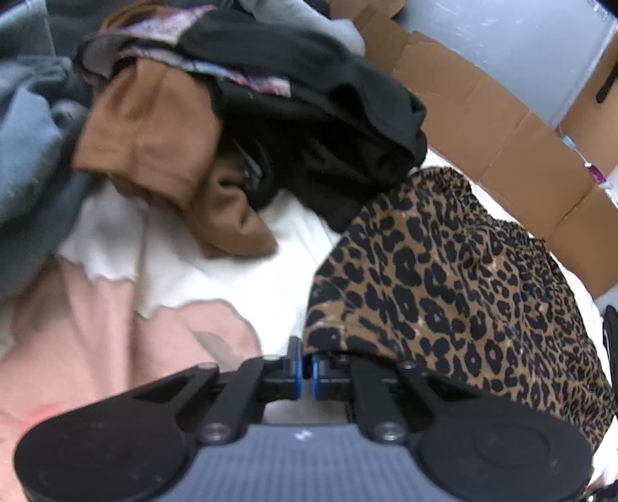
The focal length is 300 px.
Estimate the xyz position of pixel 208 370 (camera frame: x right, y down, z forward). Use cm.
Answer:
(-3.1, 3.7, 8.4)

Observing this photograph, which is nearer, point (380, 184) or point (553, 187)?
point (380, 184)

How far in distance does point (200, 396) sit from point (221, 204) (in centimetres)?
12.9

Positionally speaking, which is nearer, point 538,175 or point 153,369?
point 153,369

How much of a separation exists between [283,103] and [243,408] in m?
0.190

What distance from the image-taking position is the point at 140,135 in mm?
140

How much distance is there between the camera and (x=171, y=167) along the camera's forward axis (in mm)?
146

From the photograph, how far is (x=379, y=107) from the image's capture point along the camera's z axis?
0.221 meters

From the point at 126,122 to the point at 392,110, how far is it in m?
0.206

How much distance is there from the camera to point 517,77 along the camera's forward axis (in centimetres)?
39.6

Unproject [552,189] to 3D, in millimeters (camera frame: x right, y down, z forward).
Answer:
(492, -136, 448)

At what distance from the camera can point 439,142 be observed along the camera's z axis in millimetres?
565

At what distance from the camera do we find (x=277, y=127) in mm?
208

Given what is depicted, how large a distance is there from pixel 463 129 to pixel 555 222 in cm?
27.6

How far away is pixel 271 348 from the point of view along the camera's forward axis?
0.543ft

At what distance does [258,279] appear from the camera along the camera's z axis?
7.74 inches
